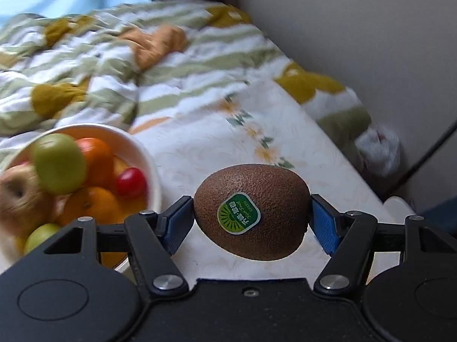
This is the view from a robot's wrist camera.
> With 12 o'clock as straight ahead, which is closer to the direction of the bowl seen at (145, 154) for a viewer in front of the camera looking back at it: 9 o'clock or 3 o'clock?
3 o'clock
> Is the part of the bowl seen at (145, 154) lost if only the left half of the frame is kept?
no
